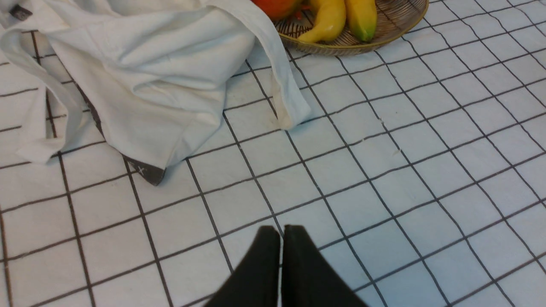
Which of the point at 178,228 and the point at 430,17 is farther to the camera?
the point at 430,17

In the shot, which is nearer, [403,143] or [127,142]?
[127,142]

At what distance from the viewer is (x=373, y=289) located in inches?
11.36

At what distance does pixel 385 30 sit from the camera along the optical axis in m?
0.43

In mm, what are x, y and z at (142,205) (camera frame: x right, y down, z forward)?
(-103, 37, 301)

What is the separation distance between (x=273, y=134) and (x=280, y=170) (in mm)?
39

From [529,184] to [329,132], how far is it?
0.624 feet

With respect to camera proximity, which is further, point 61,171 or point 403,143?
point 403,143

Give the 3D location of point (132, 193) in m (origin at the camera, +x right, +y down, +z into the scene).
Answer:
(-0.112, 0.028, 0.305)

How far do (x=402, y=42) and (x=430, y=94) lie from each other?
0.255 ft

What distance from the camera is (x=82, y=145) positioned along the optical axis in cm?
32.2

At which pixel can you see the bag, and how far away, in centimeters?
(140, 81), 32.1 centimeters

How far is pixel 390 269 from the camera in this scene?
29.8cm

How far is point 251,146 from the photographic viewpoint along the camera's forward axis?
13.47 inches

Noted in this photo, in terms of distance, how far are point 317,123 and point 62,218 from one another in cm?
22.6

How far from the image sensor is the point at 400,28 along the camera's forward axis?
1.410ft

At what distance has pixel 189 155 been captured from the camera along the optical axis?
1.080 ft

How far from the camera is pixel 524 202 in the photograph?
1.135 ft
